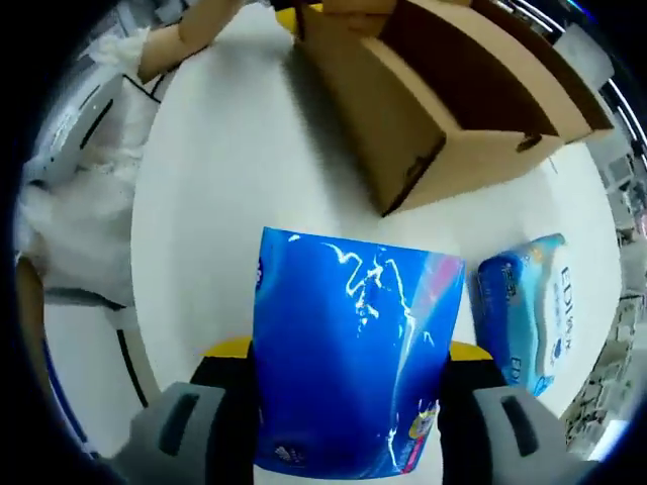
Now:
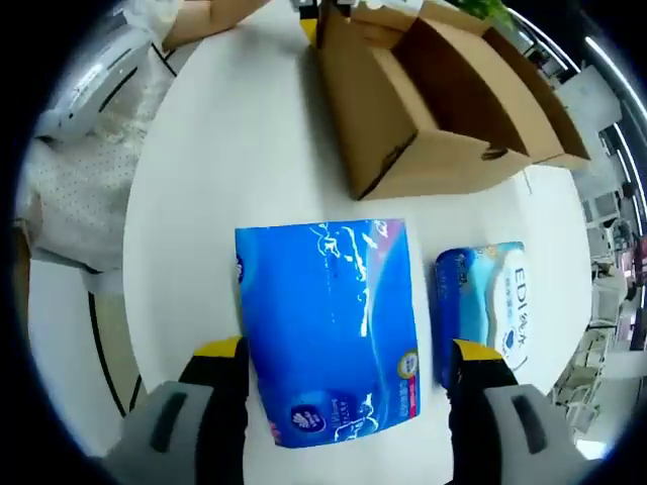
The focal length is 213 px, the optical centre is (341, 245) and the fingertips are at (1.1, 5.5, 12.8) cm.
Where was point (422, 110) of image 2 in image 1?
[437, 106]
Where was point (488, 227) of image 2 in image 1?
[525, 221]
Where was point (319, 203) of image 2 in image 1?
[335, 214]
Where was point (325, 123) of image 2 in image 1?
[327, 120]
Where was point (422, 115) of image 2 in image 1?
[439, 113]
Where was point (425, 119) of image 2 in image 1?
[444, 117]
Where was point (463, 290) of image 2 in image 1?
[511, 304]
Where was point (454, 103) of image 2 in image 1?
[465, 87]
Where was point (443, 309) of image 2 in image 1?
[489, 324]
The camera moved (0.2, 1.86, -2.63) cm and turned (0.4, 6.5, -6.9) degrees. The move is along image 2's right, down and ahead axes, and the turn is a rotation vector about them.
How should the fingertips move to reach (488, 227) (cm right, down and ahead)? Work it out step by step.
In image 1: (525, 221)
Lens distortion: too large to triangulate
Depth by eye ≈ 21.2 cm
Right of the camera ≈ 17.9 cm
Down from the camera ≈ -2.2 cm
Offset = (right, down, depth) - fingertips = (17.9, -2.2, 21.2) - (1.1, 5.5, 12.8) = (16.8, -7.7, 8.4) cm
If I closed now, would that point be between the fingertips? no
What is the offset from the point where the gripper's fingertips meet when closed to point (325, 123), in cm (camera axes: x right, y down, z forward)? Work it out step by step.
In image 1: (327, 120)
Lens distortion: too large to triangulate
Depth by eye ≈ 18.4 cm
Right of the camera ≈ -1.6 cm
Down from the camera ≈ -12.0 cm
Offset = (right, down, depth) - fingertips = (-1.6, -12.0, 18.4) - (1.1, 5.5, 12.8) = (-2.7, -17.5, 5.6) cm
If I closed now, would that point be between the fingertips? no
